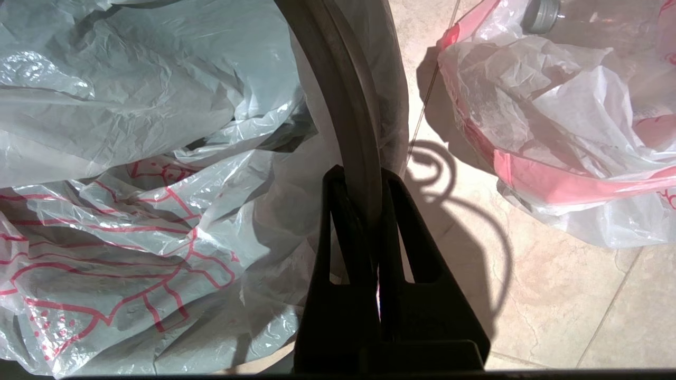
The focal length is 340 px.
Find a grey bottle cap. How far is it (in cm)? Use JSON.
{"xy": [541, 27], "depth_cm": 27.8}
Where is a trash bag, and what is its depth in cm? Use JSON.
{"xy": [566, 110], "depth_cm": 14.3}
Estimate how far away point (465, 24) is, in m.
0.309
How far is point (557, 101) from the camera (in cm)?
14.6
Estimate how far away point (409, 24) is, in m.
0.325
